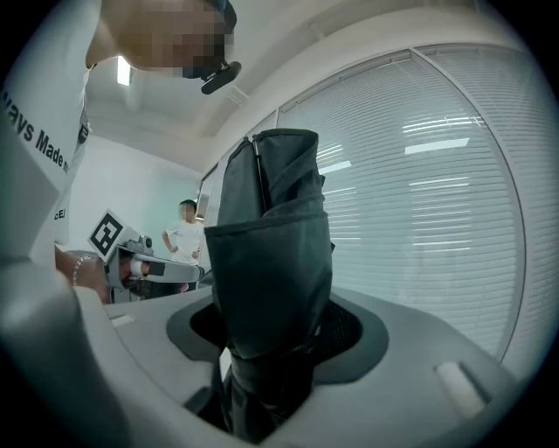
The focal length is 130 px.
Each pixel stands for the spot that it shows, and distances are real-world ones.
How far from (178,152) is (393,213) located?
325.5cm

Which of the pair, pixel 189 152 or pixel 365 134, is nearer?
pixel 365 134

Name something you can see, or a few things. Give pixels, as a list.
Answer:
- umbrella [271, 254]

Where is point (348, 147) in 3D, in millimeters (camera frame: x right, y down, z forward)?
(313, -341, 520)

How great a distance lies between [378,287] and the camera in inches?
13.72

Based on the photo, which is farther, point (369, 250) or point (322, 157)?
point (322, 157)

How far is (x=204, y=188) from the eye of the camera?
86.71 inches

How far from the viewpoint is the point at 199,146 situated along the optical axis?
7.741ft

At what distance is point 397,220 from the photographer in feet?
1.155

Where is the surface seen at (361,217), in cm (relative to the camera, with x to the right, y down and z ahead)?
(29.8, -1.6, 44.0)

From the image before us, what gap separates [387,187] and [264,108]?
1419 mm

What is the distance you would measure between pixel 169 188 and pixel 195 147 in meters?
1.056

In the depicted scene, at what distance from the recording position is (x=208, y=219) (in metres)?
1.486

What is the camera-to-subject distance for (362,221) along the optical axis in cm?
43.5

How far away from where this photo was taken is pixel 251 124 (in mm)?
1228

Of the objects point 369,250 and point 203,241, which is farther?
point 203,241

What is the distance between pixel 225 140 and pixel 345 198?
1995 mm

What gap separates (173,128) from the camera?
1940 millimetres
